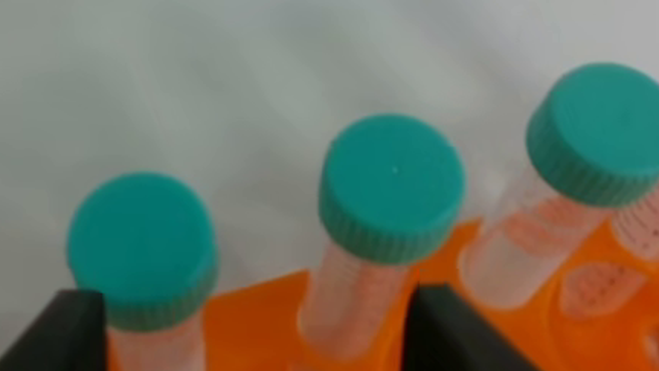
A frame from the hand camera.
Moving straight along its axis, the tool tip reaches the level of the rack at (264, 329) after 0.045 m.
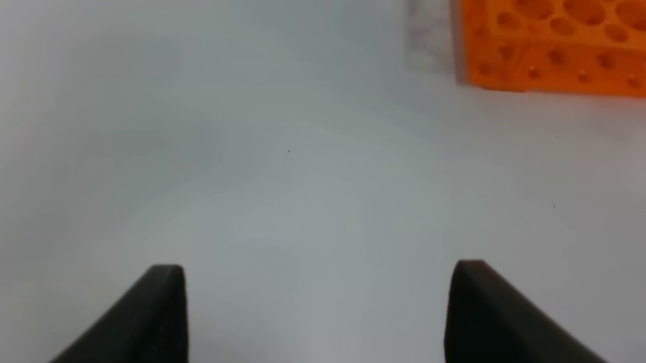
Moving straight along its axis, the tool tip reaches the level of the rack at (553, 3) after 0.345 m.
